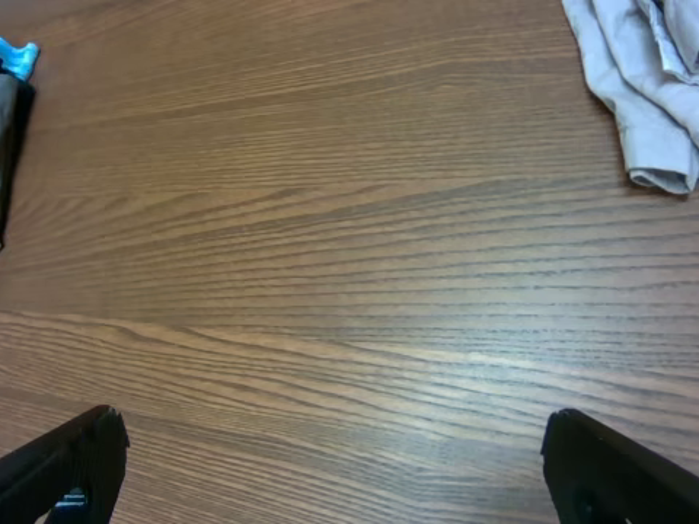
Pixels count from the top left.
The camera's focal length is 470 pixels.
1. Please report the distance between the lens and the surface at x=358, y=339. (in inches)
13.1
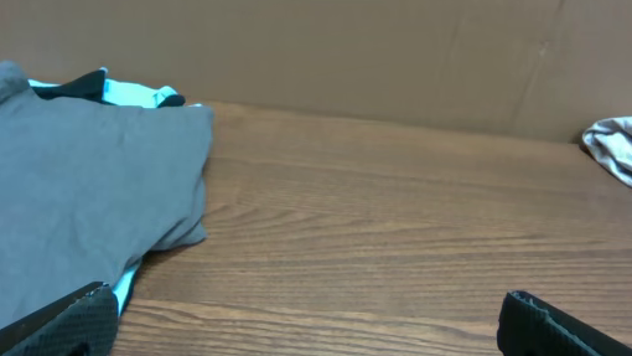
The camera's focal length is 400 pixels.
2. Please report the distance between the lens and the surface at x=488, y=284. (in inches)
14.1
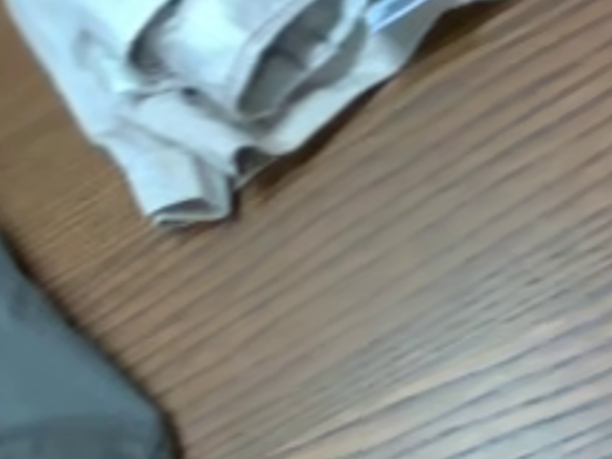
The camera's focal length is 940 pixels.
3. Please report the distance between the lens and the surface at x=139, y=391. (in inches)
15.7
